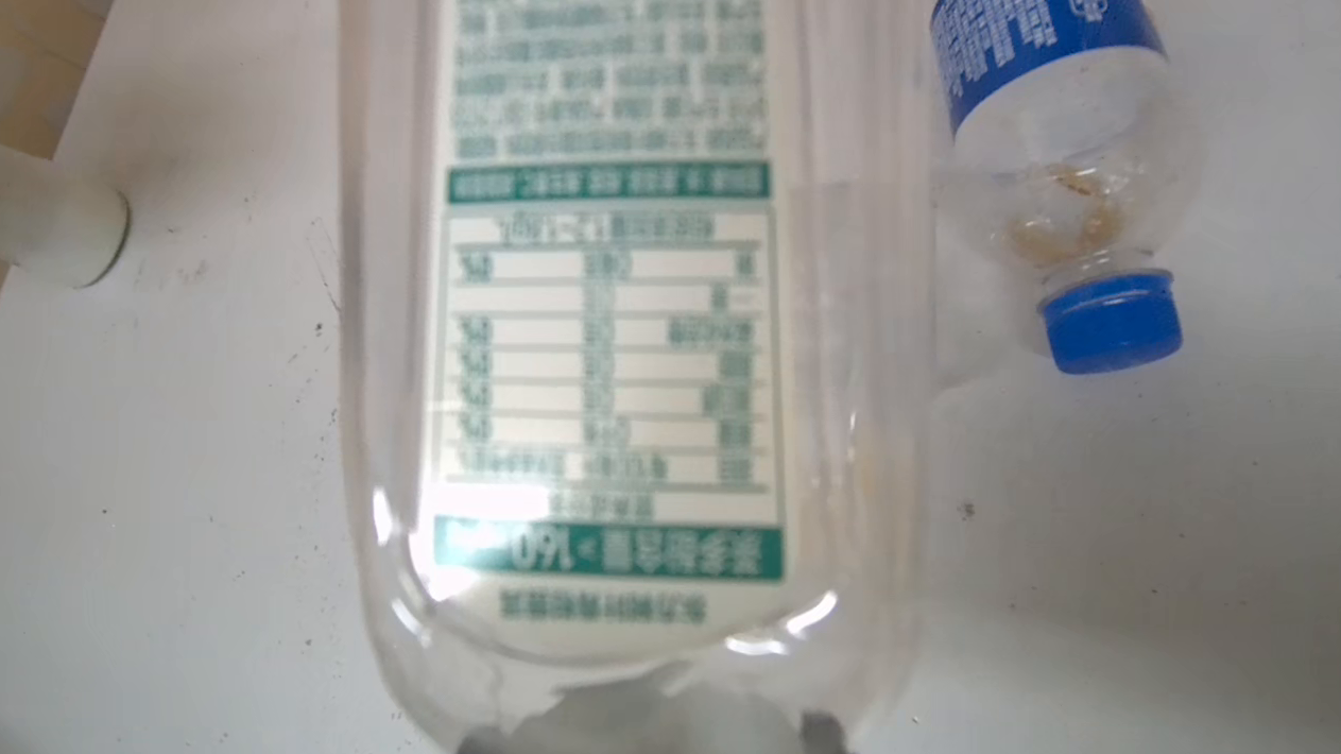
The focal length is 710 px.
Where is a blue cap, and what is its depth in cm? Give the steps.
Location: (1110, 322)
Edges: (1102, 279), (1124, 369)
Size in the image = √((1124 - 1102)² + (369 - 279)²) = 93 px
True size ≈ 2.6 cm
Distance = focal length · true size / size in the image = 710 · 2.6 / 93 = 19.8 cm
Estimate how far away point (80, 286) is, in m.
0.453
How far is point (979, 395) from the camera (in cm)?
22.4
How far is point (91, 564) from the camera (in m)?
0.373
